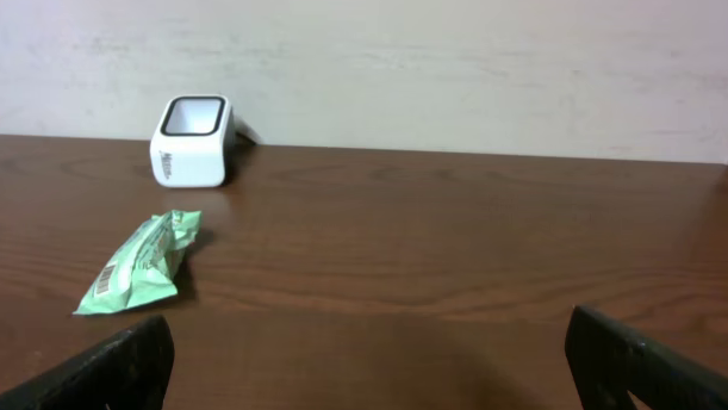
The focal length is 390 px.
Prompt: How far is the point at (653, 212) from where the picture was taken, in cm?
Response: about 45.9 cm

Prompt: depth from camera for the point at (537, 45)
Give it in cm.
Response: about 50.9 cm

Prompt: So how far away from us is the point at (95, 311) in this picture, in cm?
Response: about 29.7 cm

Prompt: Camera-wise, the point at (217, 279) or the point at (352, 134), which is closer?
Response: the point at (217, 279)

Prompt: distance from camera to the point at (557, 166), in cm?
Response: about 56.2 cm

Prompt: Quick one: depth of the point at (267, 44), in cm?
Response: about 52.8 cm

